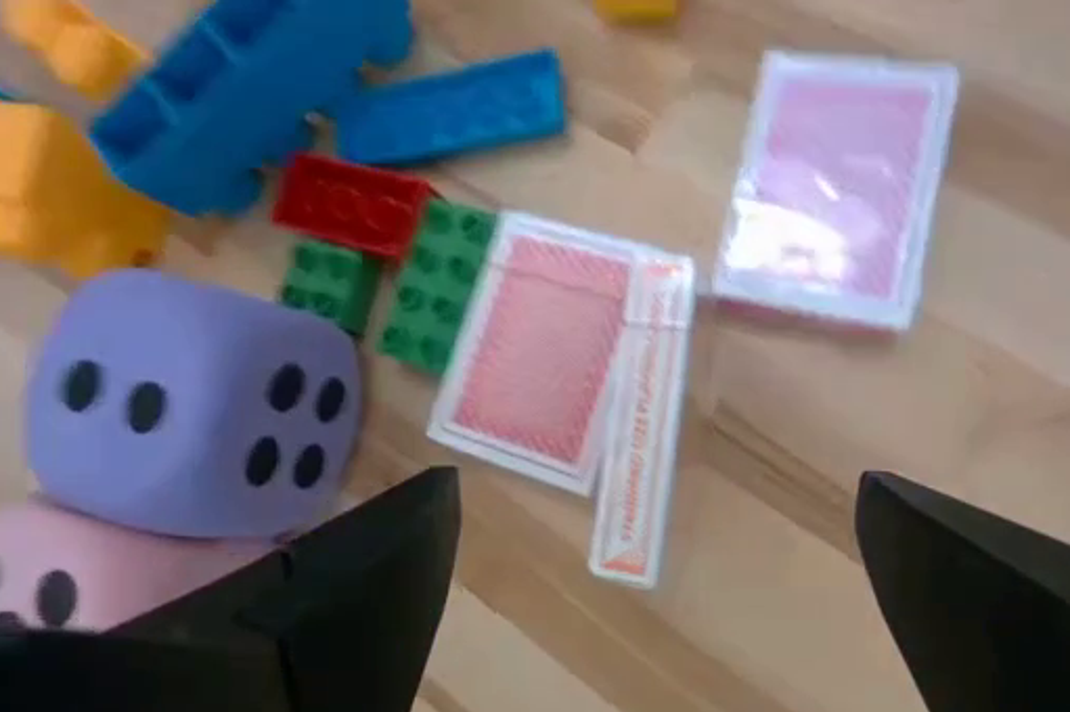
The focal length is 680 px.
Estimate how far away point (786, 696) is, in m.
0.229
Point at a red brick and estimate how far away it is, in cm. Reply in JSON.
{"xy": [352, 204], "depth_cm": 27.2}
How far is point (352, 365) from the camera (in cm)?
26.6
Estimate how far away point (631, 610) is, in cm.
24.5
